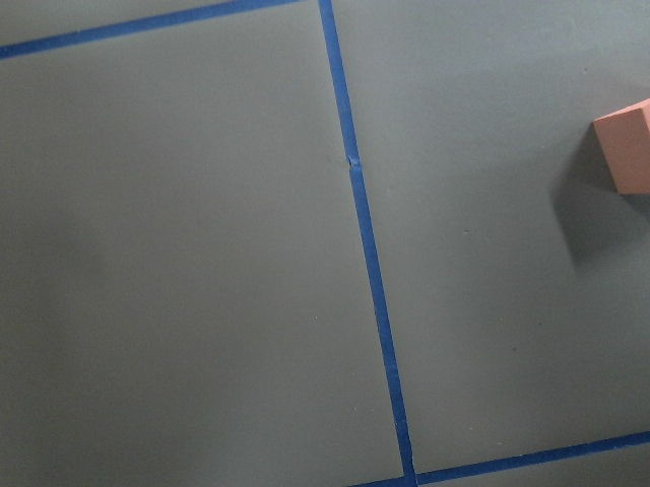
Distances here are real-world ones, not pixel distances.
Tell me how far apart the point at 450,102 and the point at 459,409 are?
0.794 ft

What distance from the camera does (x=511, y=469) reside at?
1.258ft

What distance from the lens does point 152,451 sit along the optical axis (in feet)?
1.25

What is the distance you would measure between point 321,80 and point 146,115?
0.14 m

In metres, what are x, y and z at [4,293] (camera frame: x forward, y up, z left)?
(0.371, -0.037, 0.253)

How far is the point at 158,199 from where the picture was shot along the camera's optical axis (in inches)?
14.39

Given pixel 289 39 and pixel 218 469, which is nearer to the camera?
pixel 289 39

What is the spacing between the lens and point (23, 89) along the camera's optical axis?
358mm

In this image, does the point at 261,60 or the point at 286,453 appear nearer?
the point at 261,60

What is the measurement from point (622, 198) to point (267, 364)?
1.008 feet

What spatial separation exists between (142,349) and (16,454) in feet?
0.45

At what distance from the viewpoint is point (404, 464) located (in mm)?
383

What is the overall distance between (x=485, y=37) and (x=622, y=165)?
0.459 ft

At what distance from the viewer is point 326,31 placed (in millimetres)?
356

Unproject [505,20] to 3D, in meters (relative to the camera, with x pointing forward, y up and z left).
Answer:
(0.356, 0.171, -0.136)

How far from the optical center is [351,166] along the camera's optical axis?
1.196 ft

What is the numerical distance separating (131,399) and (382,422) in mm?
202

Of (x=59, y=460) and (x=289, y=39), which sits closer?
(x=289, y=39)

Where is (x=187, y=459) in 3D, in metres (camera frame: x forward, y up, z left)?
(0.382, -0.172, 0.112)

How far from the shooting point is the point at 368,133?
36.3 centimetres

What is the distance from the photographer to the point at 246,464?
382mm
